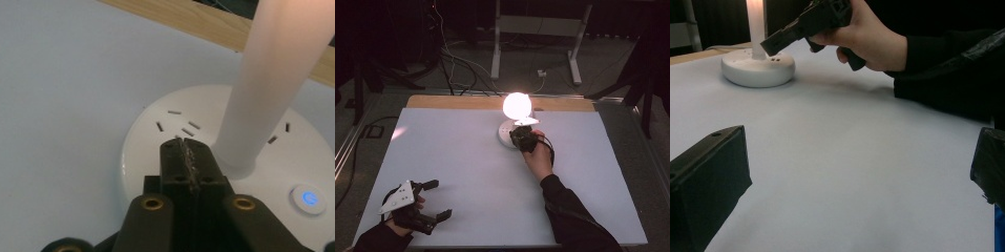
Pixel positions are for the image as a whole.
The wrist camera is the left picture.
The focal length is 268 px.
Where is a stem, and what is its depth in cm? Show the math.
Position in the image: (270, 79)
Edges: (242, 58), (297, 92)
Span in the image = √((297 − 242)² + (92 − 58)²) = 65 px
Real span ≈ 2.1 cm
Depth = focal length × real span ÷ span in the image = 268 × 2.1 ÷ 65 = 8.7 cm
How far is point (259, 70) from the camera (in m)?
0.084
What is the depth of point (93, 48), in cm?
23.6
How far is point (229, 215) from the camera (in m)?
0.067
